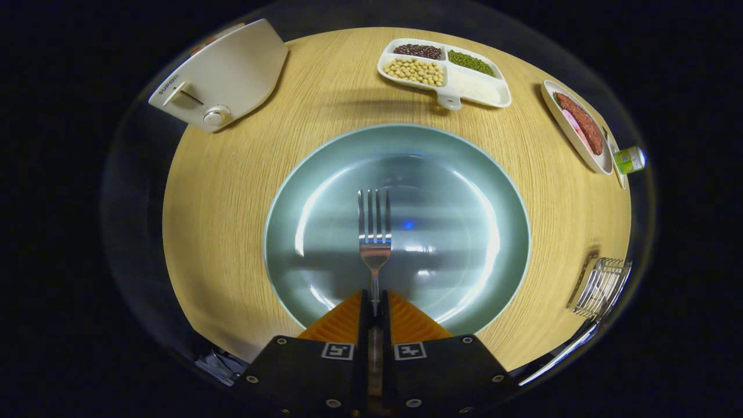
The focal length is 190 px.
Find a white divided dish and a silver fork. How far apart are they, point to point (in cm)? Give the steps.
White divided dish: at (468, 85), depth ≈ 14.9 cm
Silver fork: at (375, 240), depth ≈ 14.9 cm
Difference in the image plane ≈ 22.5 cm
Depth difference = 14.9 − 14.9 = 0.0 cm
Distance = √(difference in the image plane² + depth difference²) = √(22.5² + 0.0²) = 22.5 cm
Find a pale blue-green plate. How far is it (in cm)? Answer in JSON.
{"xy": [455, 267], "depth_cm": 14.7}
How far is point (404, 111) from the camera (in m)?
0.163
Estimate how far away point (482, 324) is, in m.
0.123
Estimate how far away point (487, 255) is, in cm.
14.3
